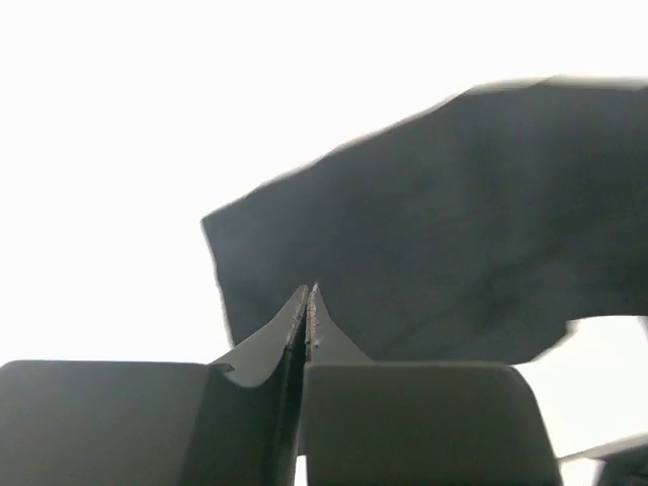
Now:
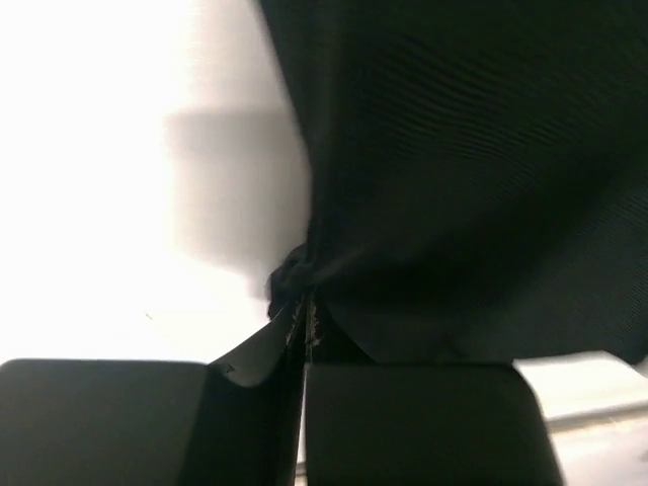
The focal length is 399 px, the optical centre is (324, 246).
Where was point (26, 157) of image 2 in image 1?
[82, 350]
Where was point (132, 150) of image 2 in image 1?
[125, 340]
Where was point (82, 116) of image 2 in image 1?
[105, 330]
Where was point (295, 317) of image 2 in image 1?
on the gripper
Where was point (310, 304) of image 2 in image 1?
on the gripper
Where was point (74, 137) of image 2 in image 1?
[102, 339]
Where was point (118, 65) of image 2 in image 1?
[120, 310]
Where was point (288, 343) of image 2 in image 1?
on the gripper
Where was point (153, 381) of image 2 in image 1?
on the gripper
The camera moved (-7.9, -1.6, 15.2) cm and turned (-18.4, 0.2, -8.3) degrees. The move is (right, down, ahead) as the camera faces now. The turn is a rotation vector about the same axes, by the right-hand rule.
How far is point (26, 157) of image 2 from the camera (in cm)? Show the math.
Match in image 1: (82, 350)
Lens distortion: small
With the camera's turn undone = (82, 350) rotated by (18.4, -0.2, 8.3) degrees = (81, 185)
Shift in x = 81 - 26 = 55 px
Pixels from centre = 81 - 324 = -243 px
Depth = (focal length * move right - pixels from centre * move ahead) / shift = (399 * (-7.9) - (-243) * 15.2) / 55 = (-3152.1 - (-3693.6)) / 55 = 541.5 / 55 = 9.8 cm
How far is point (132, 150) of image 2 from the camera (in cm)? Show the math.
Match in image 1: (125, 340)
Lens distortion: small
With the camera's turn undone = (125, 340) rotated by (18.4, -0.2, 8.3) degrees = (123, 181)
Shift in y = 181 - 150 = 31 px
Pixels from centre = 181 - 246 = -65 px
Depth = (focal length * move down - pixels from centre * move ahead) / shift = (399 * (-1.6) - (-65) * 15.2) / 31 = (-638.4 - (-988)) / 31 = 349.6 / 31 = 11.3 cm
